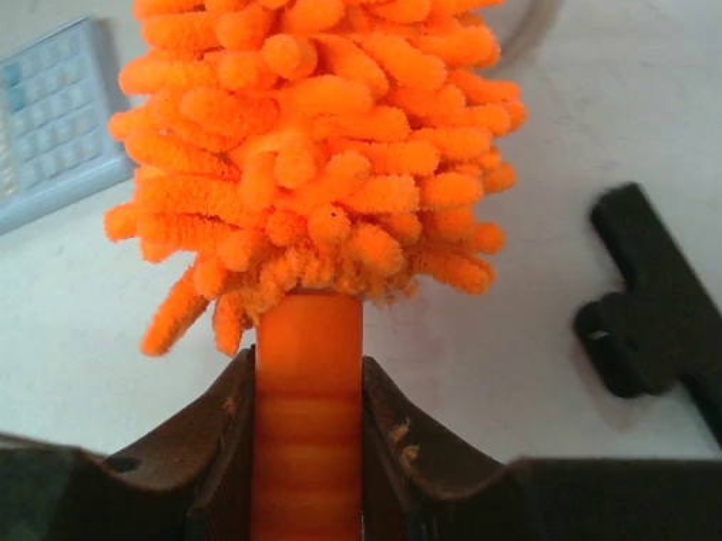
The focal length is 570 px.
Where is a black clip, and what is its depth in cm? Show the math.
Position in the image: (658, 333)
Edge pixels: (603, 377), (713, 306)
Apparent size = √((713 - 603)² + (377 - 306)²) = 131 px
Real size ≈ 4.3 cm
Depth = focal length · real size / apparent size = 570 · 4.3 / 131 = 18.7 cm
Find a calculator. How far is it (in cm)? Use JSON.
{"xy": [10, 144], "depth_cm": 25.9}
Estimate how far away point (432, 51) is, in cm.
11.9
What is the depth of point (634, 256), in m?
0.194
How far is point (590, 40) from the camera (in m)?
0.217
